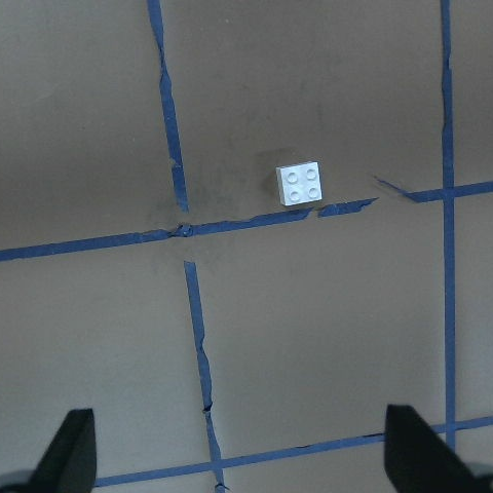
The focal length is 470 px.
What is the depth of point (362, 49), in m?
0.40
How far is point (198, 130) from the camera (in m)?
0.40
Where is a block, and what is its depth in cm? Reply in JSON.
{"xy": [299, 184], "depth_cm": 39.9}
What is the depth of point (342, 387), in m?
0.46
